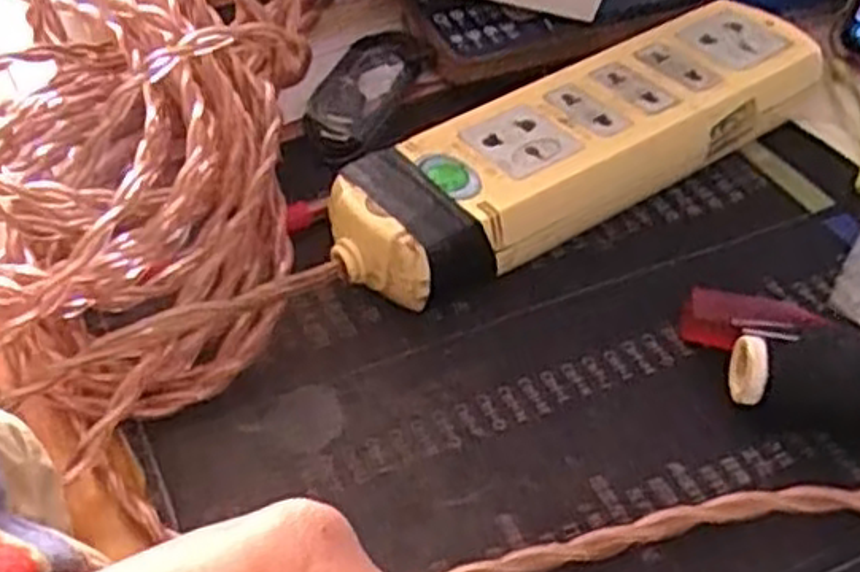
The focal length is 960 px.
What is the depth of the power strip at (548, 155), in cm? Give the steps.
Edges: (333, 259), (819, 44)
Actual size ≈ 20.1 cm
Size in the image = √((819 − 333)² + (259 − 44)²) = 531 px
Depth = focal length × actual size ÷ size in the image = 960 × 20.1 ÷ 531 = 36.3 cm
